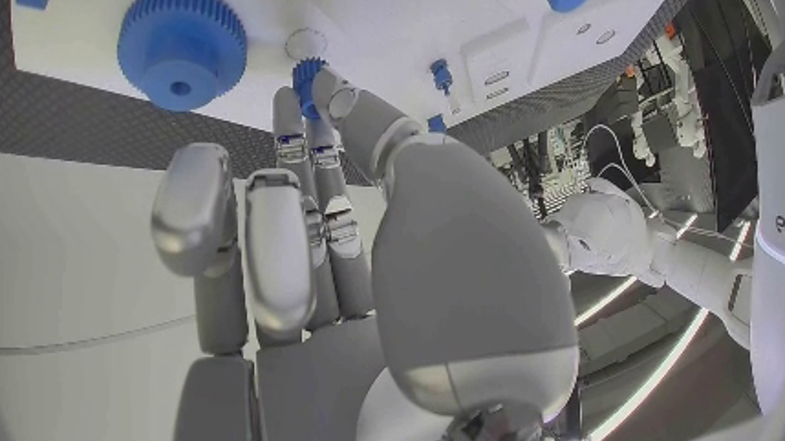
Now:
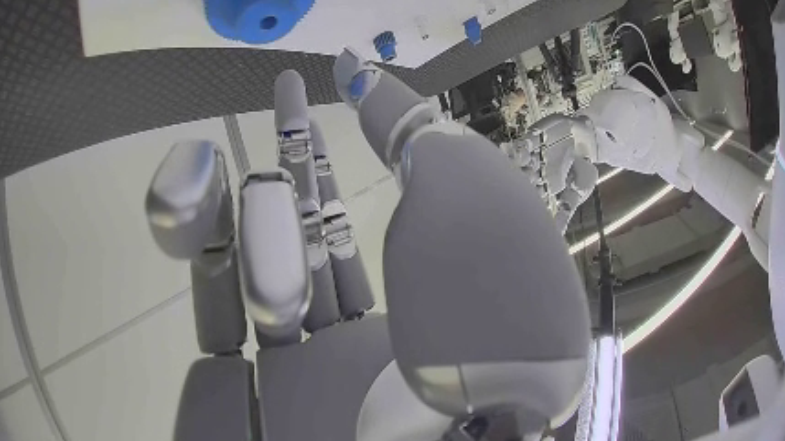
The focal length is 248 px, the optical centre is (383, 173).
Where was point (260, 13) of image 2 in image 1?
[170, 76]
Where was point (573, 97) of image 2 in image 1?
[540, 199]
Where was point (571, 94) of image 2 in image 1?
[538, 195]
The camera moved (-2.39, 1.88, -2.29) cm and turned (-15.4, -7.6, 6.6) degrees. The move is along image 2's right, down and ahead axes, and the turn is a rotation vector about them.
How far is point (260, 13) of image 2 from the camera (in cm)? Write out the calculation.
Same point in image 1: (170, 76)
Lens distortion: too large to triangulate
Depth ≈ 10.3 cm
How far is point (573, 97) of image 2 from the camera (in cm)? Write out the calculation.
Same point in image 1: (540, 199)
Lens distortion: too large to triangulate
Depth ≈ 67.3 cm
